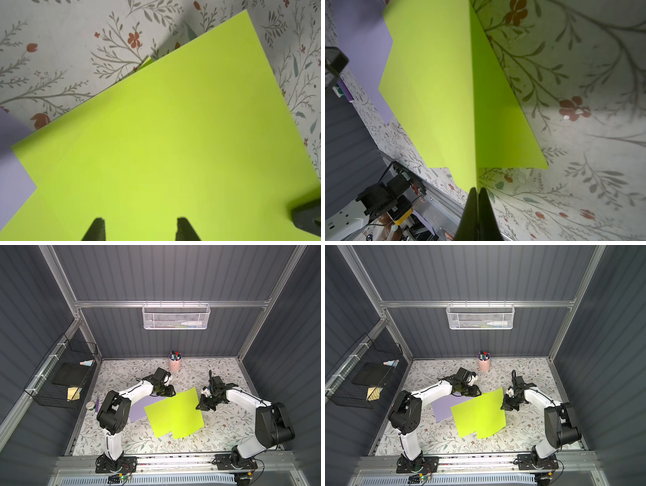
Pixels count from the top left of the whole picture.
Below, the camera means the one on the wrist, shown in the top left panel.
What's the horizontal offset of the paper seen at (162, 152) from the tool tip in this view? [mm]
Right by 18 millimetres
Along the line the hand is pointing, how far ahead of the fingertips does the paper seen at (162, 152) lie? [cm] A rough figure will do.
6 centimetres
